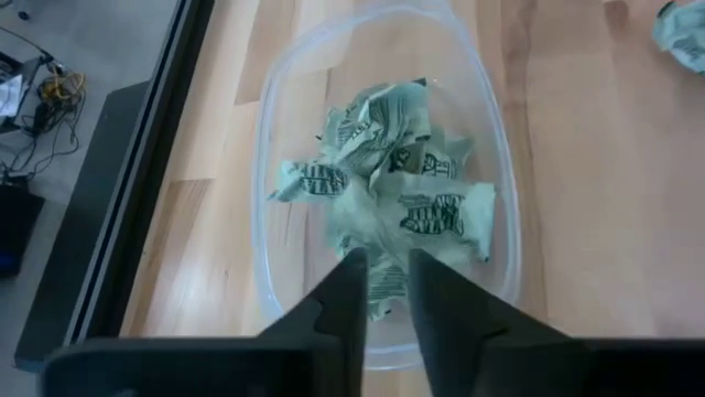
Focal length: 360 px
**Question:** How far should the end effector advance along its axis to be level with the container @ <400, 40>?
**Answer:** 12.8 centimeters

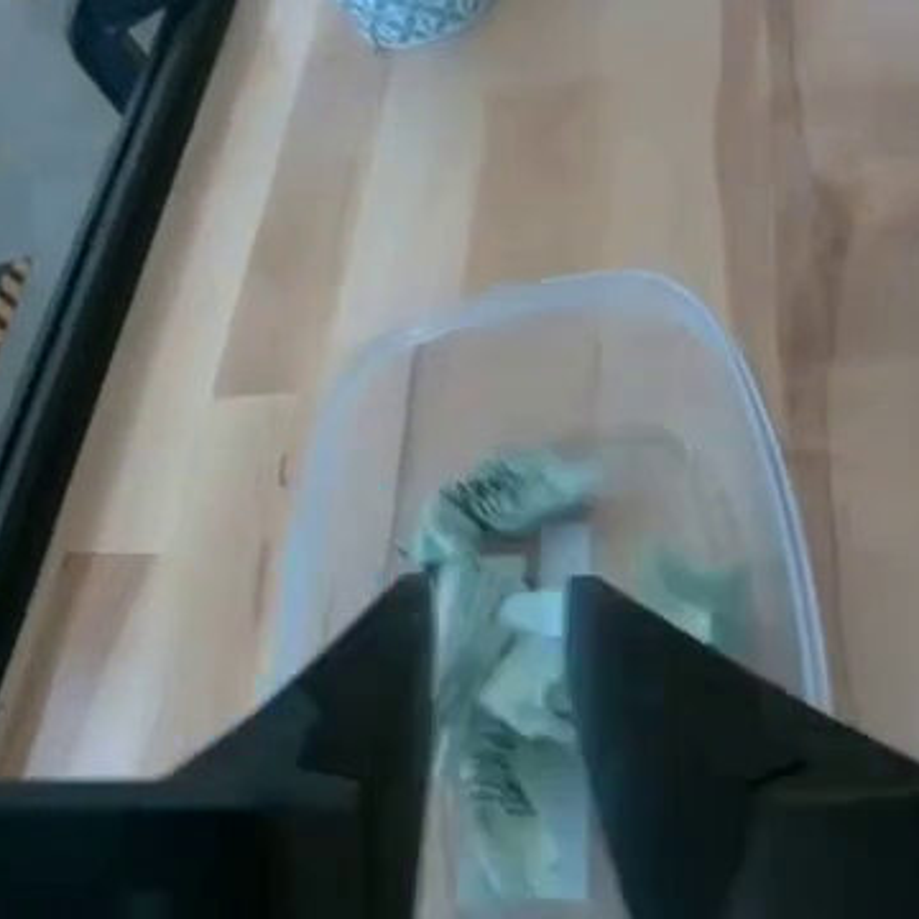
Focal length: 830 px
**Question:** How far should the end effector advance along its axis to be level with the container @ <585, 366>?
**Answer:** 12.0 centimeters

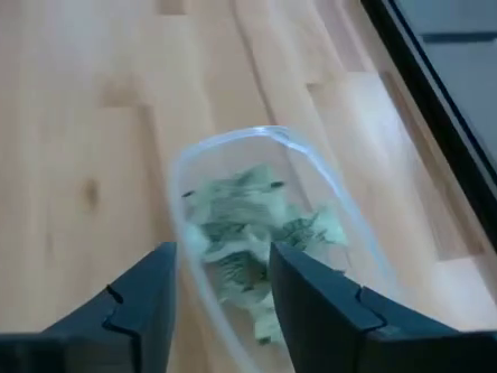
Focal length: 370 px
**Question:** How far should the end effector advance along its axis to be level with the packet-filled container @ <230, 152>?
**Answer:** 16.4 centimeters

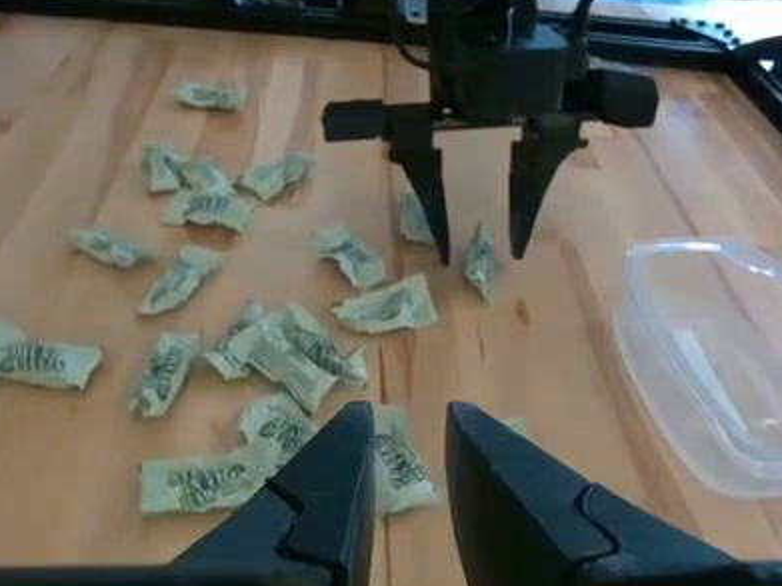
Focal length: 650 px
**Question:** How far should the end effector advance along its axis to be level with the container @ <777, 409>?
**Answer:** 20.7 centimeters

